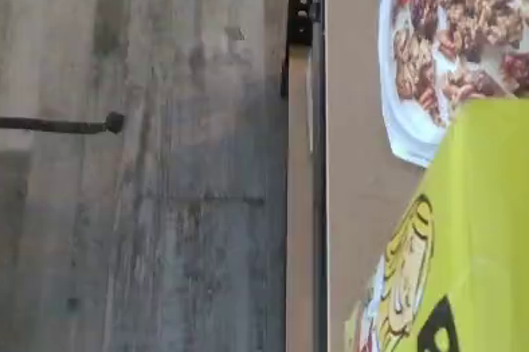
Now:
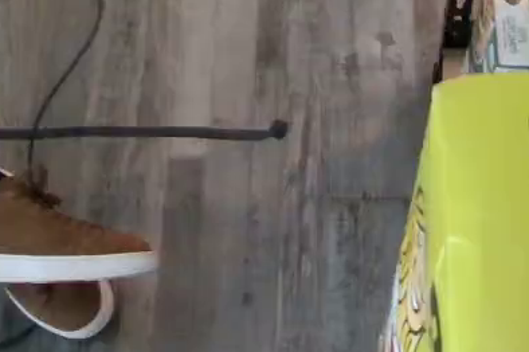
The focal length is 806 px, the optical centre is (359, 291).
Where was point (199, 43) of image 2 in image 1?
[30, 29]
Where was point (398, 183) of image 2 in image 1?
[242, 183]
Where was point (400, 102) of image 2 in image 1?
[247, 100]
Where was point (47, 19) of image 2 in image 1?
out of view
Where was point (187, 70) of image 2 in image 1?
[15, 57]
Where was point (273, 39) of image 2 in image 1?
[112, 28]
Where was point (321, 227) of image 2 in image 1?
[158, 228]
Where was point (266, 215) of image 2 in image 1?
[98, 214]
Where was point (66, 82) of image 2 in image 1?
out of view
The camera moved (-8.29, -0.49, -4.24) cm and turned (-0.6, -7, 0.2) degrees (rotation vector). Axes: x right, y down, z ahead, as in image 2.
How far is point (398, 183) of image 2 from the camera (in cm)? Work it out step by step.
In image 1: (242, 183)
Lens distortion: small
Without the rotation = (242, 183) rotated by (0.6, 7, -0.2) degrees = (341, 176)
Parallax in x = 341 - 398 = -57 px
Pixels from centre = 341 - 359 = -18 px
Depth = (focal length × move right - pixels from centre × move ahead) / parallax = (806 × (-8.29) - (-18) × (-4.24)) / (-57) = (-6681.74 - 76.32) / (-57) = -6758.06 / (-57) = 118.6 cm
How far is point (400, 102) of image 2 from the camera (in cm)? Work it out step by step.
In image 1: (247, 100)
Lens distortion: small
Without the rotation = (247, 100) rotated by (0.6, 7, -0.2) degrees = (345, 93)
Parallax in x = 345 - 400 = -55 px
Pixels from centre = 345 - 359 = -14 px
Depth = (focal length × move right - pixels from centre × move ahead) / parallax = (806 × (-8.29) - (-14) × (-4.24)) / (-55) = (-6681.74 - 59.36) / (-55) = -6741.1 / (-55) = 122.6 cm
